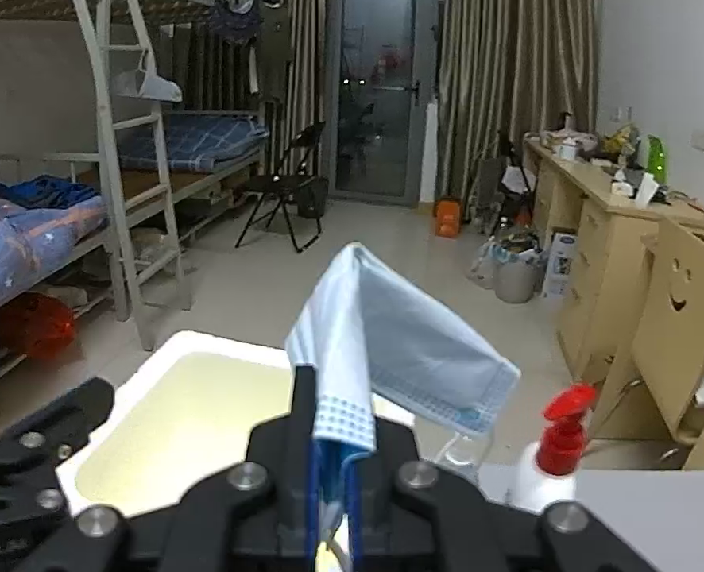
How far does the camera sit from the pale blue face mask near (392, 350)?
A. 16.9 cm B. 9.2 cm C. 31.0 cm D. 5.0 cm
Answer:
A
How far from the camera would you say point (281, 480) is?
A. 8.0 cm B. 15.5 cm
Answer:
A
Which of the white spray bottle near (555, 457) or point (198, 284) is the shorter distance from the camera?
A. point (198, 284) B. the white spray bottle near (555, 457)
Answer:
B
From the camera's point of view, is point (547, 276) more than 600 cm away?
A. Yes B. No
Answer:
B
